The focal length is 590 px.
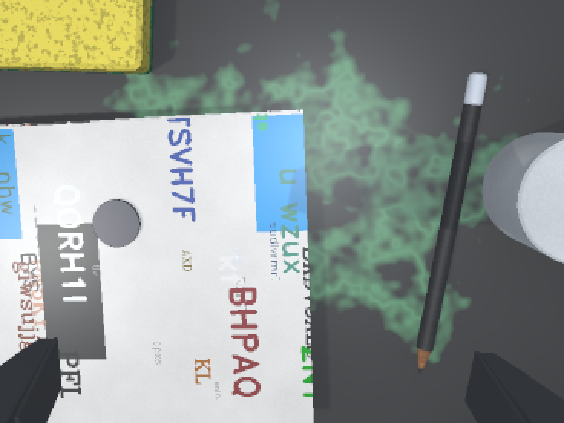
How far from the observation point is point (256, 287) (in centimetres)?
26.0

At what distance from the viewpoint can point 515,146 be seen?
255 mm

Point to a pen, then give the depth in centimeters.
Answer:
(451, 216), 26.4 centimeters

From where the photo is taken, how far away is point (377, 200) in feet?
0.89

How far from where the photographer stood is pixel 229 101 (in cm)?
26.4

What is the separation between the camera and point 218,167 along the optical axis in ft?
0.82

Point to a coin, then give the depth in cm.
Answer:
(117, 222), 25.3 cm

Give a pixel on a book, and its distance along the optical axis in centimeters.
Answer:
[37,265], 25.8 centimeters

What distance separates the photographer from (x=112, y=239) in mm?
254

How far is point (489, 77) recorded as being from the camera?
0.26 meters

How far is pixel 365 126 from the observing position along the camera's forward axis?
265 millimetres

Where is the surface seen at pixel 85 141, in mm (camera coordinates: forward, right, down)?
(250, -86, -31)
